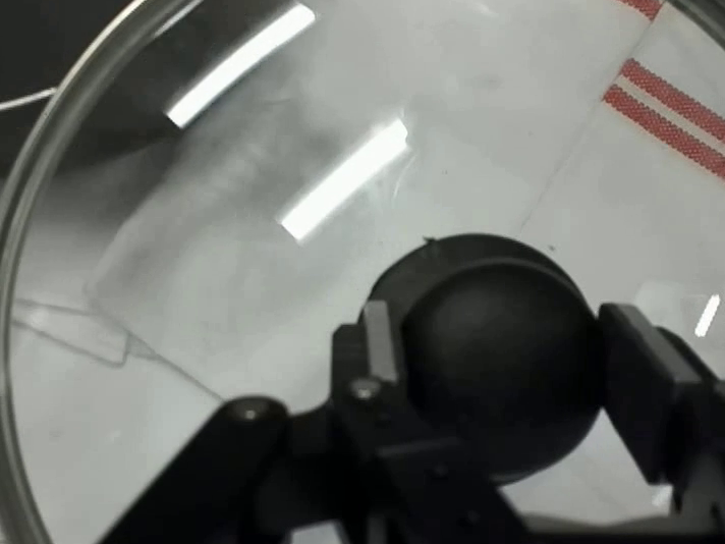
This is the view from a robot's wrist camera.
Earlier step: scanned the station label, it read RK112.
- Which of the spot at (222, 467) and the lid near (194, 306) is the camera farther from?
- My answer is the lid near (194, 306).
- Which lies at the greater depth: the spot at (107, 268) or the spot at (397, 402)?
- It's the spot at (107, 268).
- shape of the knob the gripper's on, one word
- round
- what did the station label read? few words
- It read RK112
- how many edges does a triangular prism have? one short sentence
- A triangular prism has nine edges.
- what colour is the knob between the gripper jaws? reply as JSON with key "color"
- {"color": "black"}
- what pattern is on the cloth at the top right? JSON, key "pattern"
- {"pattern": "stripes"}
